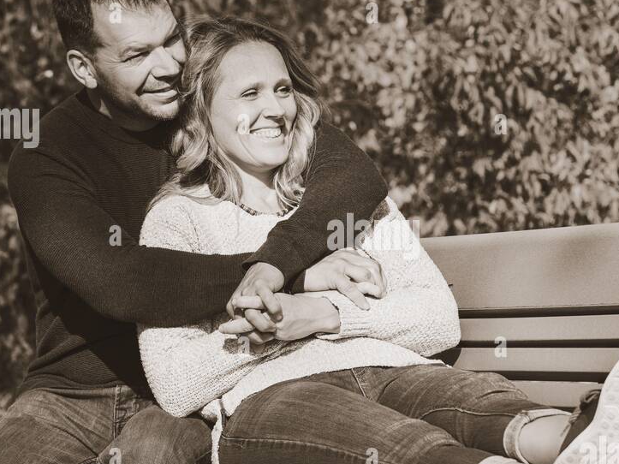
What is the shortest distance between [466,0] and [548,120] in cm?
70

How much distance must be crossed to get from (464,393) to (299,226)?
0.51 meters

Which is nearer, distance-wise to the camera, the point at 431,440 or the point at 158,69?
the point at 431,440

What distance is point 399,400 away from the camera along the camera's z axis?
2.69 metres

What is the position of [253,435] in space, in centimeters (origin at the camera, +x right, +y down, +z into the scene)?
(-11, 39, 252)

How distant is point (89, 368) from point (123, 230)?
326 mm

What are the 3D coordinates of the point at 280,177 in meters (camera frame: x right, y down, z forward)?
(-0.07, -0.13, 3.09)

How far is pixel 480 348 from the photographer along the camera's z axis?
3.00m

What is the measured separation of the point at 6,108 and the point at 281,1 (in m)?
1.73

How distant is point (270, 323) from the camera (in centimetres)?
262

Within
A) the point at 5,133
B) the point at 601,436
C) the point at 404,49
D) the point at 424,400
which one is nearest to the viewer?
the point at 601,436

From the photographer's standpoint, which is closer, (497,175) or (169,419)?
(169,419)

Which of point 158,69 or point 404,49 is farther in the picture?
point 404,49

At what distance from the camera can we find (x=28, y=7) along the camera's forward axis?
7.27 meters

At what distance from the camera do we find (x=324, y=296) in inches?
110

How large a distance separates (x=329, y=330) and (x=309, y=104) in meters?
0.64

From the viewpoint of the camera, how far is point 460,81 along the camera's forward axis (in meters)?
6.05

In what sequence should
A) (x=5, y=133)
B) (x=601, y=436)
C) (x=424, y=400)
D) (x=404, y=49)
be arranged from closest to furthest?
(x=601, y=436) → (x=424, y=400) → (x=404, y=49) → (x=5, y=133)

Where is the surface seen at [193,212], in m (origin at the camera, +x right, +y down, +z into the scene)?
(-0.26, -0.04, 2.94)

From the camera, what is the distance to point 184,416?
2733 millimetres

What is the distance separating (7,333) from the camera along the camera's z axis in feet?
26.4

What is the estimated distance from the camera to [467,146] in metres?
6.49

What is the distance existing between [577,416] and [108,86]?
1479 millimetres
